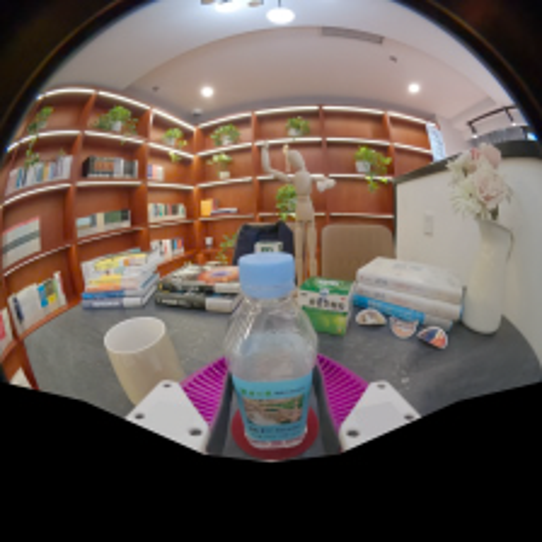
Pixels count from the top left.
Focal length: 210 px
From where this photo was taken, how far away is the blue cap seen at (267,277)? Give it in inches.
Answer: 3.9 inches.
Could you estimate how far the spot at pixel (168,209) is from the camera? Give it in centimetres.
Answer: Looks like 211.3 centimetres.
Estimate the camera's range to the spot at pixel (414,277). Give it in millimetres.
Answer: Approximately 354 millimetres.
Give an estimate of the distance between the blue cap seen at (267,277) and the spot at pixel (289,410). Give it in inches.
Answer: Looks like 3.2 inches.
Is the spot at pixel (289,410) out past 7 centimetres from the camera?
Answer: Yes
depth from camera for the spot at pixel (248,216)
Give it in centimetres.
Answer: I'd estimate 245.6 centimetres.
